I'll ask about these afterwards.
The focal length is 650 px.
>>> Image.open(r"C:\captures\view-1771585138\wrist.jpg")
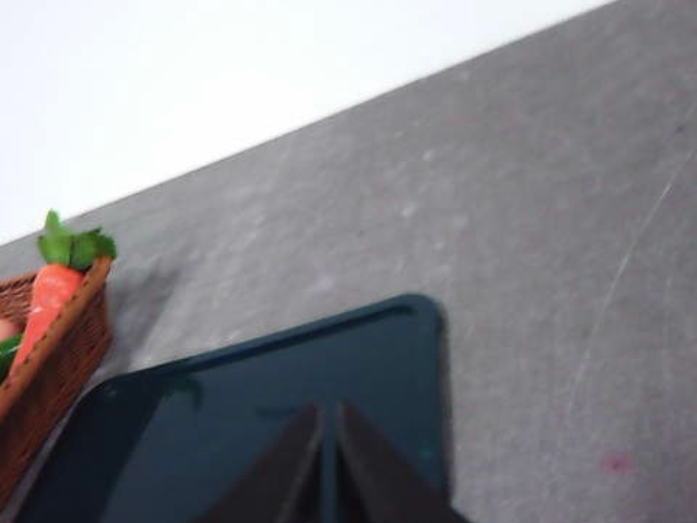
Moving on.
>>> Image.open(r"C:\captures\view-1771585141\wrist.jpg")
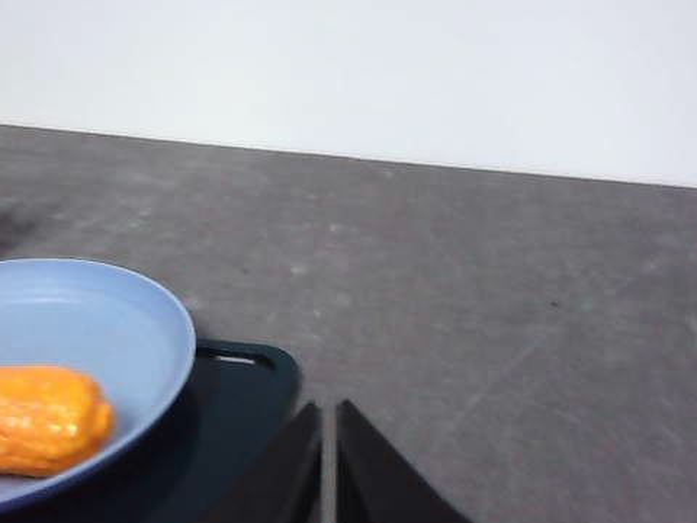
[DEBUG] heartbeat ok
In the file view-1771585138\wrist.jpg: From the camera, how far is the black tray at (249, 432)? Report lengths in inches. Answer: 14.2
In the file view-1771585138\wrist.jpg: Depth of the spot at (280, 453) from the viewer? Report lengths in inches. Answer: 3.8
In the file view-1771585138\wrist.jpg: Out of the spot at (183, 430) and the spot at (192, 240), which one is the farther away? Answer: spot at (192, 240)
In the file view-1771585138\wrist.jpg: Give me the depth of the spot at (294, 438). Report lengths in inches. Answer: 4.1
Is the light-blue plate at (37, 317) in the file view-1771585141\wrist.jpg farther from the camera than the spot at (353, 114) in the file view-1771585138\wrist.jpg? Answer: no
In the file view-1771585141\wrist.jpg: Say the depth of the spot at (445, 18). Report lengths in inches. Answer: 25.2
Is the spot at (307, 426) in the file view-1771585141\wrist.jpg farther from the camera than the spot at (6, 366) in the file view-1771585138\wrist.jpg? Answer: no
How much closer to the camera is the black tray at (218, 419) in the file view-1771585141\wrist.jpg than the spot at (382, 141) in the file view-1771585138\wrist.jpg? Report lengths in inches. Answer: 11.1
